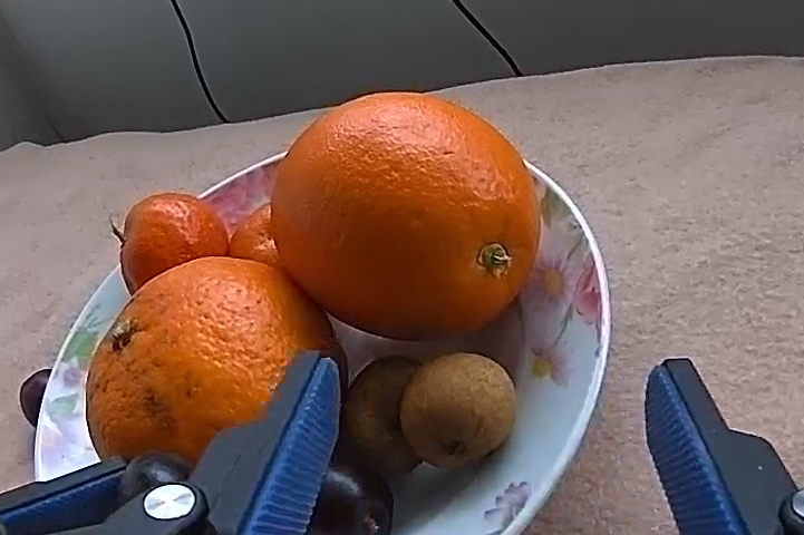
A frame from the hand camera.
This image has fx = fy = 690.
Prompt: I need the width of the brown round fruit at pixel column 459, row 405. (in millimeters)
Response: 26 millimeters.

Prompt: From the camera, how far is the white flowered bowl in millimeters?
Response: 137 millimeters.

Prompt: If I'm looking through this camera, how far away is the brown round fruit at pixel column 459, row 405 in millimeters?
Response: 144 millimeters.

